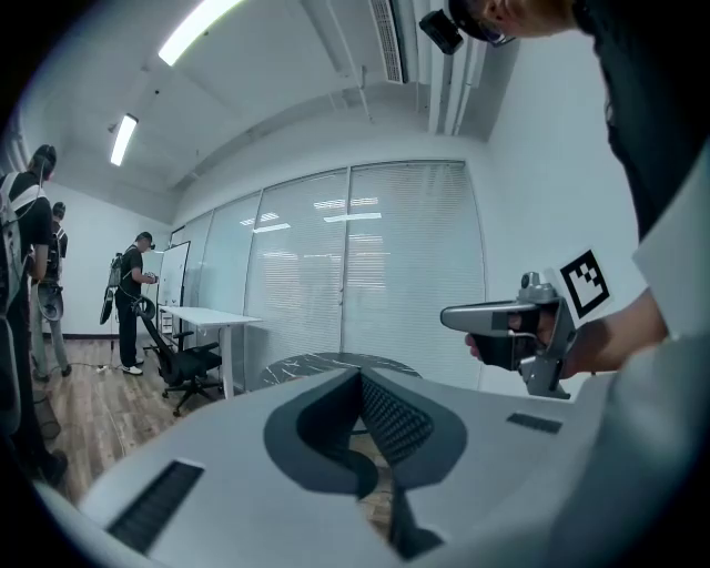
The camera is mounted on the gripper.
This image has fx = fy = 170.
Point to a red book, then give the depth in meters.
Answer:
Not visible
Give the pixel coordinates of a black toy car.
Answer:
Not visible
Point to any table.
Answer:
<323, 365>
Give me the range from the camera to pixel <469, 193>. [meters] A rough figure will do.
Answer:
About 1.1 meters
